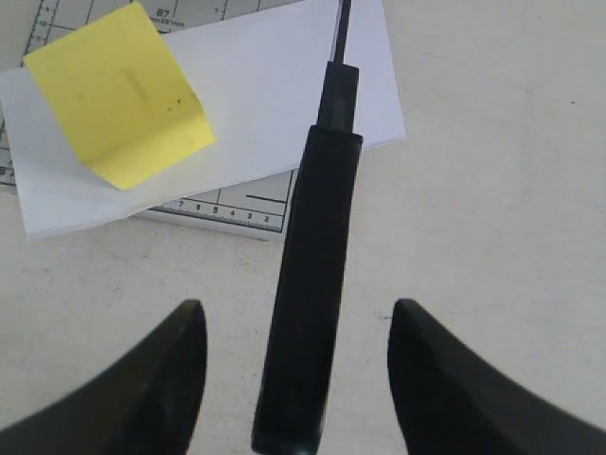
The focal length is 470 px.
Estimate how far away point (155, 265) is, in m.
0.30
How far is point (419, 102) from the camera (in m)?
0.32
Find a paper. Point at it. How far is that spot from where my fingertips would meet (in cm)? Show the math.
Where the fingertips would meet: pixel (299, 331), depth ≈ 12.0 cm
Paper: pixel (120, 97), depth ≈ 21.6 cm
Forward = object depth − fingertip depth = 21.6 − 12.0 = 9.6 cm
Right of the fingertips ≈ -8.2 cm
Down from the fingertips ≈ -8.2 cm
Distance = √(forward² + right² + down²) = √(9.6² + (-8.2)² + (-8.2)²) = 15.1 cm
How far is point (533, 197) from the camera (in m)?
0.31
